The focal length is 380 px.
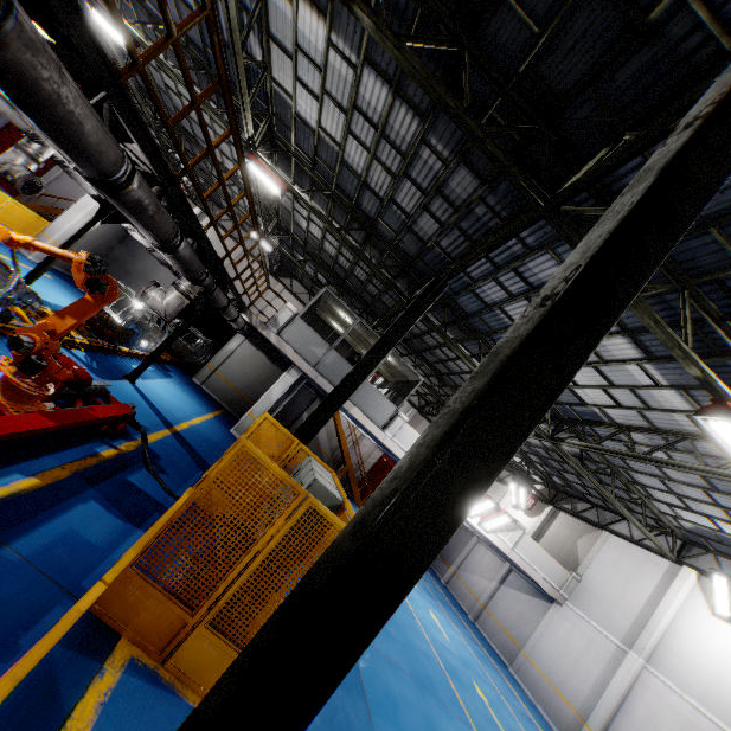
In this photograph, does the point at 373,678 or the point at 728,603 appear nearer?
the point at 373,678

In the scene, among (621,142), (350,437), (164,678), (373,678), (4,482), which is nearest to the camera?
(164,678)

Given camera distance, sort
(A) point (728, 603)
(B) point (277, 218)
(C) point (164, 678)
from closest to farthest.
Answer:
(C) point (164, 678), (A) point (728, 603), (B) point (277, 218)

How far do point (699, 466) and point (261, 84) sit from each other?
15363mm

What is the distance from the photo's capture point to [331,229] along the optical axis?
13393 mm

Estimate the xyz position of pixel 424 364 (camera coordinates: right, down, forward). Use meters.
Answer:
(3.41, -0.08, 21.93)

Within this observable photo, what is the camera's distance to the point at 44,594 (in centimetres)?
363

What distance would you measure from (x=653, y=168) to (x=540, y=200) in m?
3.73

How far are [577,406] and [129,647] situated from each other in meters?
13.9

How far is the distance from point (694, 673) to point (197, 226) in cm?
2004

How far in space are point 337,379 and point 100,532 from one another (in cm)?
1177

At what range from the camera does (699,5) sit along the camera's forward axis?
421cm

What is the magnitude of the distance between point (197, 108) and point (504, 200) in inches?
249

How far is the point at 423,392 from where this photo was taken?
28530 mm

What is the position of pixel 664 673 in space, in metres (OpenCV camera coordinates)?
(10.41, 10.74, 13.28)

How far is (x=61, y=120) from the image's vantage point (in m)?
3.20

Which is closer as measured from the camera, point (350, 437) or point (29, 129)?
point (29, 129)

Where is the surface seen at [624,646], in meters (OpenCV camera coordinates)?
(10.06, 10.89, 14.76)

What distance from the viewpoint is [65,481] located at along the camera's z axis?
17.2 feet

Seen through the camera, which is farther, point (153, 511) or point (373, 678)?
point (373, 678)

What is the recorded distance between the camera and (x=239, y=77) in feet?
32.2

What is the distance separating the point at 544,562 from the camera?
17852 millimetres

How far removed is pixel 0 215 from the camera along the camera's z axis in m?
12.8
